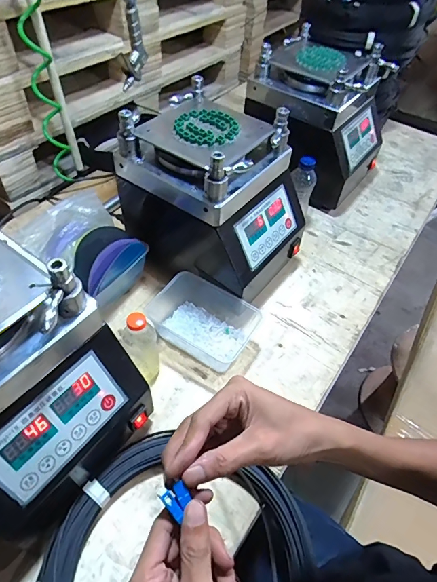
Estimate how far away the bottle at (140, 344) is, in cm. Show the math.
Opposite edges: (133, 312), (150, 386)
Actual size ~ 11.7 cm
Size in pixels = sqrt((150 - 133)**2 + (386 - 312)**2) = 76 px
Focal length ~ 380 px
Distance = focal length * actual size / size in pixels = 380 * 11.7 / 76 = 58.5 cm
